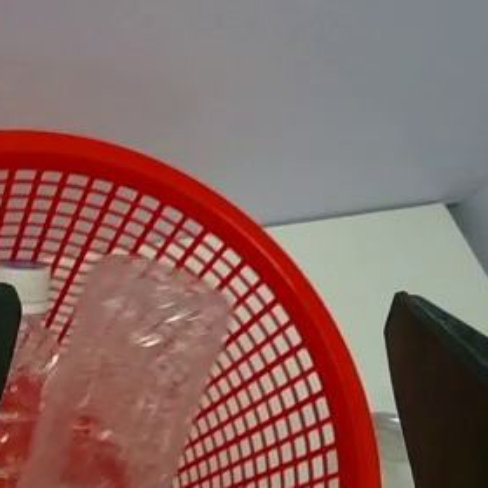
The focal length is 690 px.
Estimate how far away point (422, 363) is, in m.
0.12
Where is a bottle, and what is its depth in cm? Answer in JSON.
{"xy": [124, 389], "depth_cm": 32.4}
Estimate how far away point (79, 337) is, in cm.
32.6
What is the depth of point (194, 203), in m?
0.31
